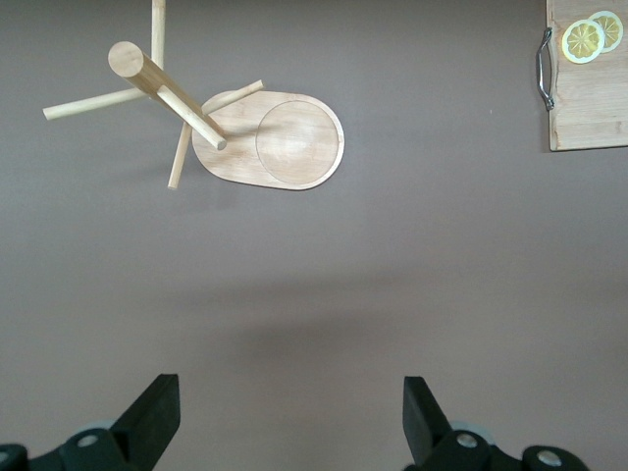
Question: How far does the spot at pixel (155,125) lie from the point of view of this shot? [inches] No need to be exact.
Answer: 21 inches

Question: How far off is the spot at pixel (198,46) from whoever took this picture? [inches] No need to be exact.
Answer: 21 inches

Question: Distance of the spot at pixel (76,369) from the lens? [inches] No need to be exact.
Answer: 23 inches

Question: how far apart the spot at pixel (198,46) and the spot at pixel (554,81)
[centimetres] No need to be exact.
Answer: 52 centimetres

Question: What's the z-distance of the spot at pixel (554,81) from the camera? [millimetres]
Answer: 551 millimetres

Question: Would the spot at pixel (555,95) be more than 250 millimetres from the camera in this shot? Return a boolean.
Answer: true

